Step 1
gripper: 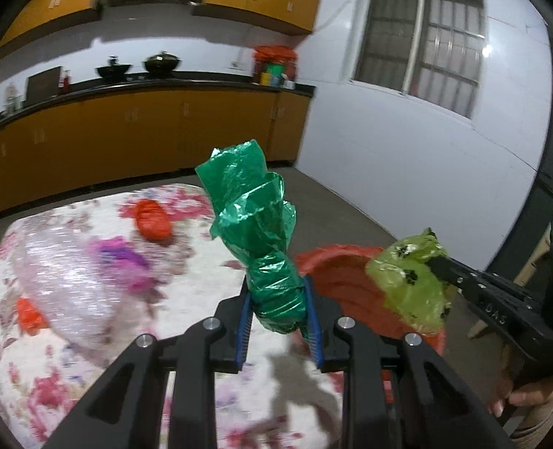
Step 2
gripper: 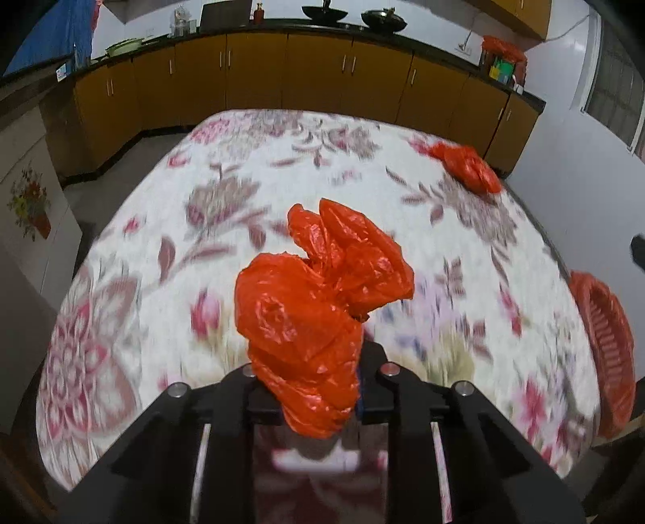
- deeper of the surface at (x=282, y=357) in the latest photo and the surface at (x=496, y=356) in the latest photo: surface at (x=496, y=356) in the latest photo
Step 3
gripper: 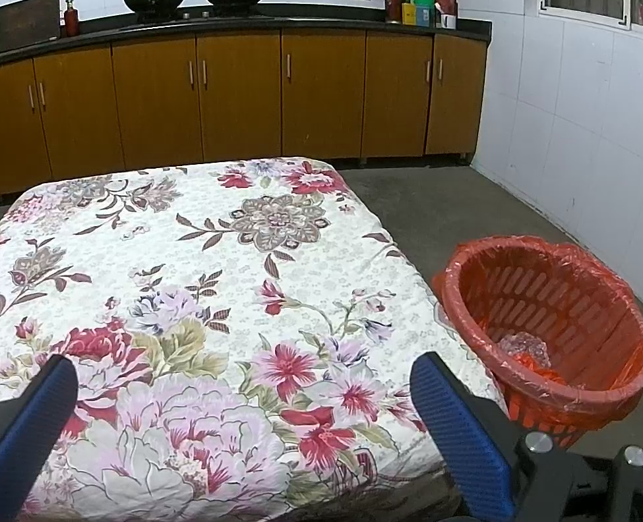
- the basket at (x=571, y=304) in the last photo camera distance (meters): 0.5
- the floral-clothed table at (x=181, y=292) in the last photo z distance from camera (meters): 0.4
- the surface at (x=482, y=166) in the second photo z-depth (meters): 0.3
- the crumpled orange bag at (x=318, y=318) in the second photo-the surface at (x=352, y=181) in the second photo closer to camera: crumpled orange bag at (x=318, y=318) in the second photo
